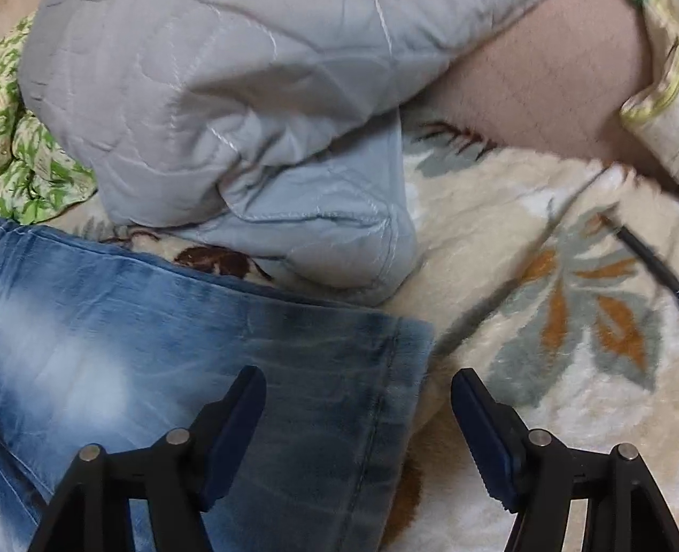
Distance, point x=379, y=499 to the leaf-patterned fleece blanket located at x=553, y=280?

About 136 mm

Distance, point x=584, y=506 to point x=188, y=138?

About 241 mm

Distance, point x=112, y=237 to point x=188, y=464?

About 215 mm

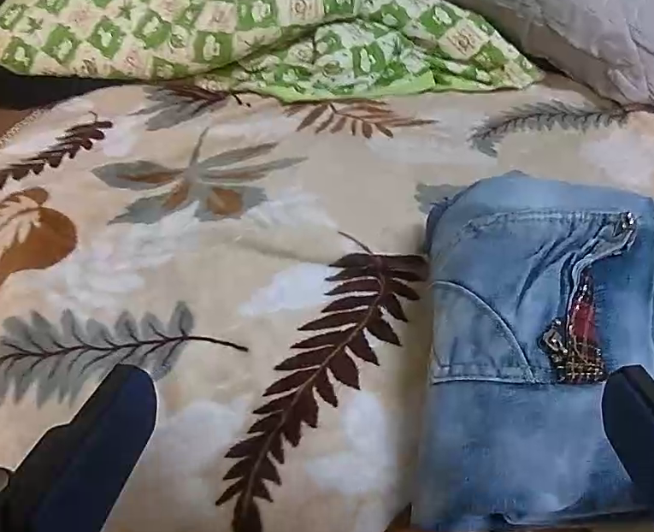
Distance, point x=586, y=155 to the folded jeans located at x=586, y=340?

About 314 mm

Distance, point x=189, y=73 to point x=6, y=130?

About 231 mm

Distance, point x=603, y=341 to point x=132, y=289?

About 286 mm

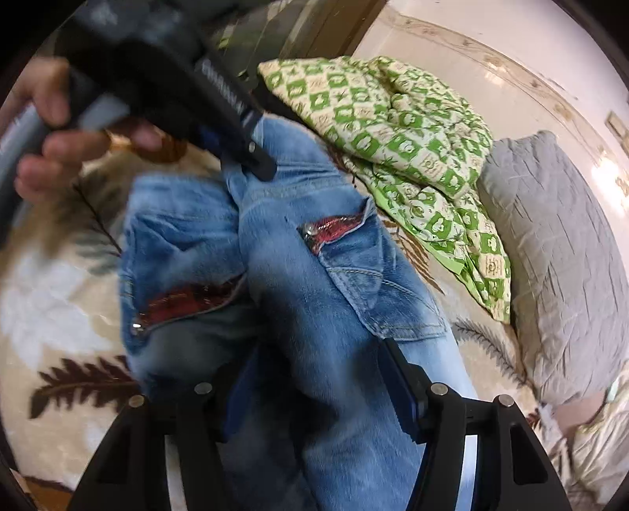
Distance, the red-lined pocket located at x=334, y=228 to point x=164, y=235?

About 109 mm

Distance, point x=473, y=337 to point x=311, y=190?

About 275 mm

Distance, point x=228, y=402 to point x=412, y=299?

About 133 mm

